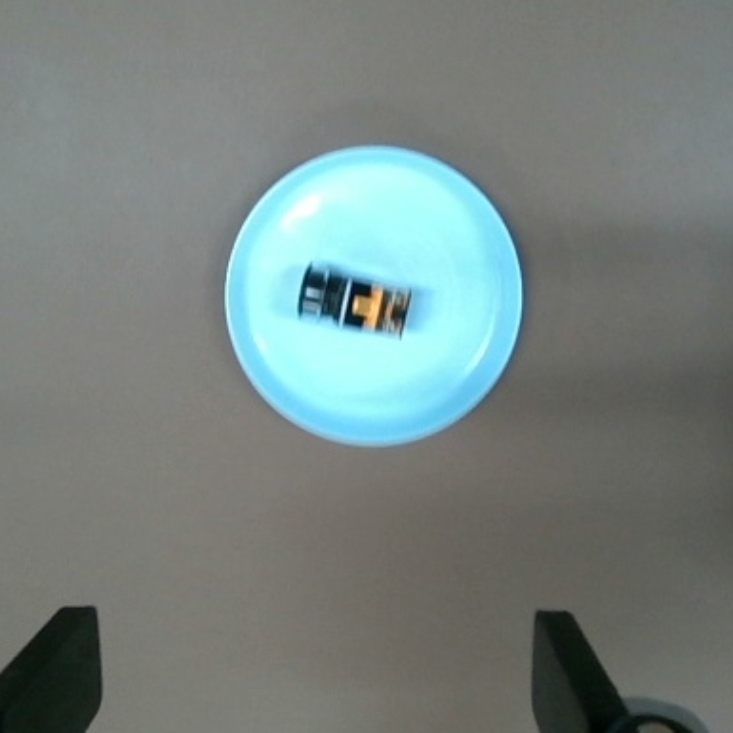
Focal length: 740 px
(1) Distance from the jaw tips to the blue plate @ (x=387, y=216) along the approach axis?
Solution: About 12.3 inches
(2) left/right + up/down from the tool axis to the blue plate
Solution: Right: 1.0 inches; up: 5.2 inches
